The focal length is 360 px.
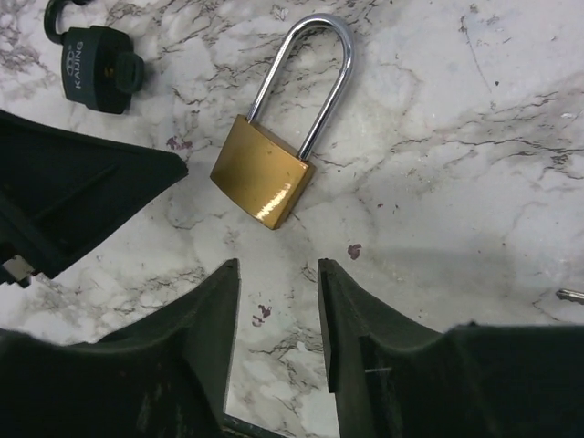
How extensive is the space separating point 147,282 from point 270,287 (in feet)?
0.400

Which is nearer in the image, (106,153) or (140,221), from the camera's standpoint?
(106,153)

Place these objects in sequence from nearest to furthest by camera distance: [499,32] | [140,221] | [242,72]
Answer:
[499,32], [242,72], [140,221]

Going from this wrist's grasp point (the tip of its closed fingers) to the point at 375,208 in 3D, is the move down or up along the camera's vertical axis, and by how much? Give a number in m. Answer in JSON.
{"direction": "up", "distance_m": 0.027}

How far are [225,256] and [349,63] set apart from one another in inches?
5.77

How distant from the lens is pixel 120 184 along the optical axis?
0.176 meters

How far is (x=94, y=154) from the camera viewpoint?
169 mm

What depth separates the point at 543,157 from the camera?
154mm

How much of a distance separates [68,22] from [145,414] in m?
0.340

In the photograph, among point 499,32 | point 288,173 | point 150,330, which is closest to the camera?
point 150,330

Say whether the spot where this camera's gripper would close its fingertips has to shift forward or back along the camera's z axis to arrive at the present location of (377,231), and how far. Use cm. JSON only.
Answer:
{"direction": "forward", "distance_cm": 4.6}

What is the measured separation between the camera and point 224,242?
249 mm

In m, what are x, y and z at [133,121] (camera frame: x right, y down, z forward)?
(-0.123, -0.076, 0.272)

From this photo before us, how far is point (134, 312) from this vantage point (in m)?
0.311

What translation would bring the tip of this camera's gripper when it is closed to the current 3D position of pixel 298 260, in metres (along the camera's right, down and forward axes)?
(0.008, 0.005, 0.073)

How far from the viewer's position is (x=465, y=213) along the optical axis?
0.172 meters

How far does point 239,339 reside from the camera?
0.257 m

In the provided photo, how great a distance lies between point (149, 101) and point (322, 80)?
13.8 centimetres

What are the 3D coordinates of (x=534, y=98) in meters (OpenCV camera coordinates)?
(0.103, -0.053, 0.152)

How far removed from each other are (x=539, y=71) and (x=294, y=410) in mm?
239

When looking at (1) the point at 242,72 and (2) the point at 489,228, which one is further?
(1) the point at 242,72

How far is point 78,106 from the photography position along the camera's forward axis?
0.986 ft

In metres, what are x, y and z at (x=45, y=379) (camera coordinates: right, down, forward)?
(-0.027, 0.017, 0.038)

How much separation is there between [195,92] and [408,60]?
0.454 ft

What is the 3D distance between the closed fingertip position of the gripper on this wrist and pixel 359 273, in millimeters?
70

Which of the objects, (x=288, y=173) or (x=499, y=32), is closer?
(x=499, y=32)

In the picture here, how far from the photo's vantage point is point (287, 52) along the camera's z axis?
201mm
